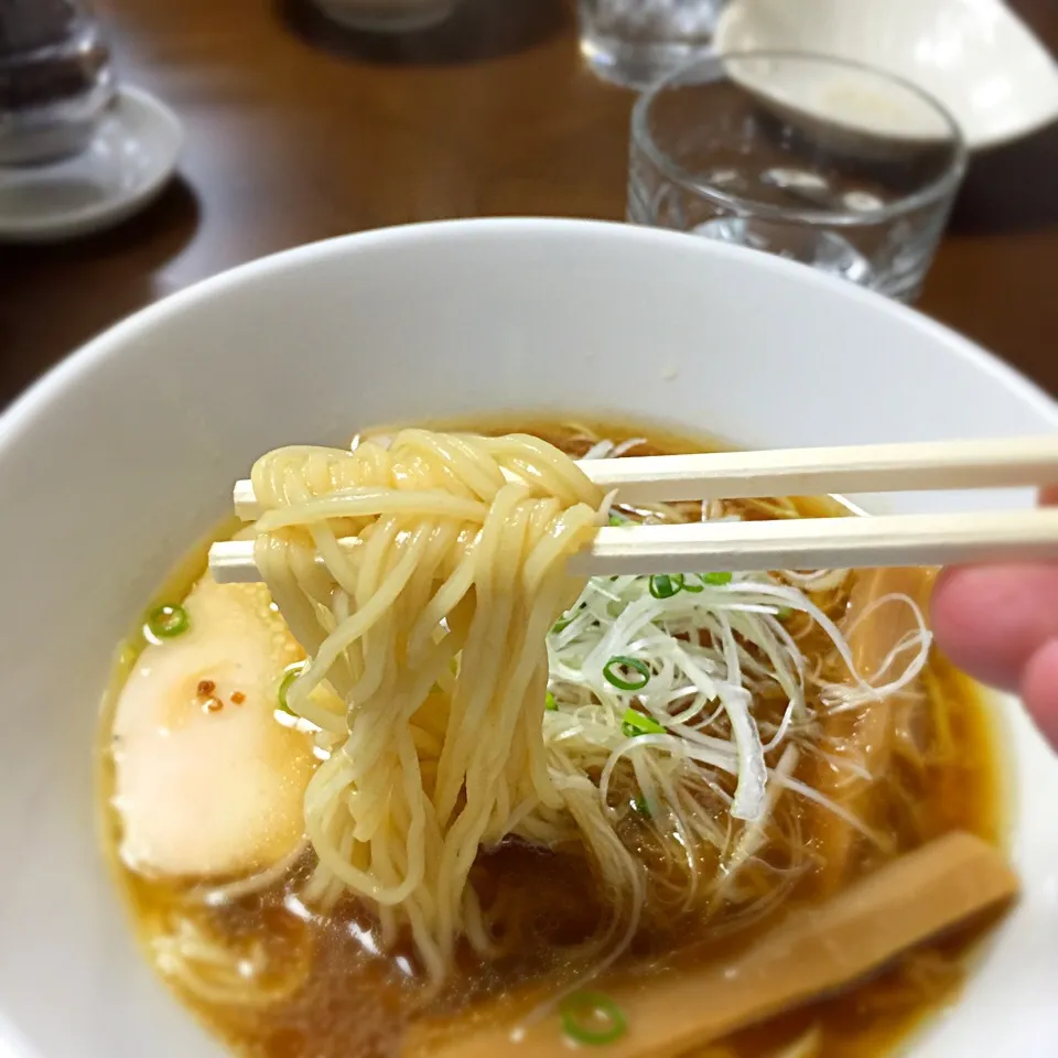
- Would the sliced green onion @ 592,1018 be more than 20 cm from the camera in this shot? (Y/N)
- Y
- How far is pixel 1010,121 from me, looking through this camera? Tell me briefly.
- From where the picture was taken, pixel 1010,121 is about 39.2 cm away.
- Which is at a greater distance from the camera, pixel 594,908 or pixel 621,93? Tell me briefly.
- Of the pair pixel 594,908 and pixel 621,93, the one farther out is pixel 621,93.
- please estimate depth for the clear glass tumbler @ 800,164
Tell me briefly.
- From the lens, the clear glass tumbler @ 800,164 is about 38.5 cm away.
